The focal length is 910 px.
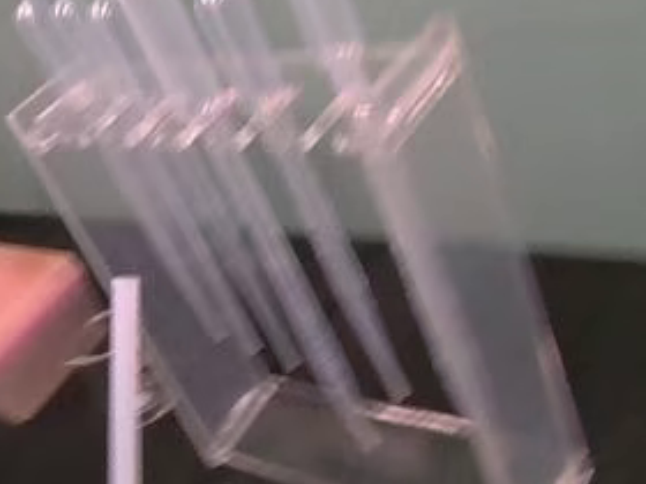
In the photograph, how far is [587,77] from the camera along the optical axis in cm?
68.3

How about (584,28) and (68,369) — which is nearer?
(68,369)

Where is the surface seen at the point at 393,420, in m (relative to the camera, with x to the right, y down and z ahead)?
(0.028, 0.075, 0.387)

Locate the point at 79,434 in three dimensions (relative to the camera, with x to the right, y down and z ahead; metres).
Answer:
(-0.125, 0.100, 0.457)

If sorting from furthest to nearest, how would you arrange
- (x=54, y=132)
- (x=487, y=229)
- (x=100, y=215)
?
(x=100, y=215) > (x=54, y=132) > (x=487, y=229)

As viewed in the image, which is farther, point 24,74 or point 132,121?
point 24,74

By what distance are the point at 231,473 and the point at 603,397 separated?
0.157m

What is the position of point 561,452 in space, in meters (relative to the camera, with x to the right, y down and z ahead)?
(0.080, 0.072, 0.323)

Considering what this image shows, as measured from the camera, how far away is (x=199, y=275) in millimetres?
361

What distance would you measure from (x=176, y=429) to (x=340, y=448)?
9.3 centimetres

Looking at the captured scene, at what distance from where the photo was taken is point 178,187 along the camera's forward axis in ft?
1.021

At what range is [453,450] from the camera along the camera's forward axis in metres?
0.365

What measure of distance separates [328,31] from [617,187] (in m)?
0.556

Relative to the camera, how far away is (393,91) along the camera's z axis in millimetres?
229

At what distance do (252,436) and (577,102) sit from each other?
0.411m

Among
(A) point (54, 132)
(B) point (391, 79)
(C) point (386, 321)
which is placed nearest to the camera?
(B) point (391, 79)

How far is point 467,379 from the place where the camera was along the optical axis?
270 millimetres

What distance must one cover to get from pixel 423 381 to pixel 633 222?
1.334ft

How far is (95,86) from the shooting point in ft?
0.961

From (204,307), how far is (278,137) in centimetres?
13.7

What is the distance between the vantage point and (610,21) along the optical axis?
64.4cm

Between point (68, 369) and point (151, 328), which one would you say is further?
point (68, 369)

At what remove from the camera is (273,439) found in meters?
0.403
